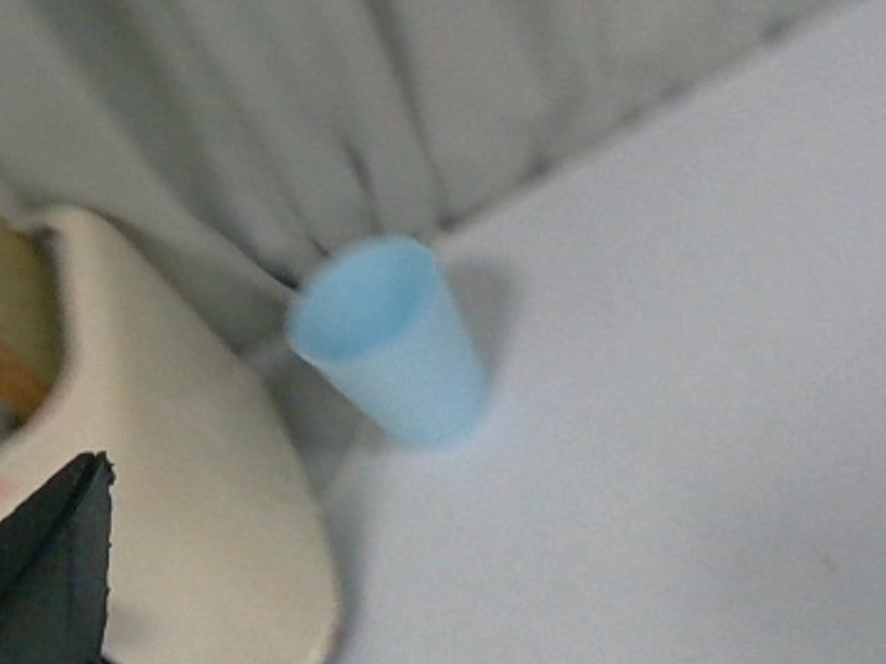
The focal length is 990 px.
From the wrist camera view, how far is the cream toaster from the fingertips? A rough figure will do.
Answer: about 300 millimetres
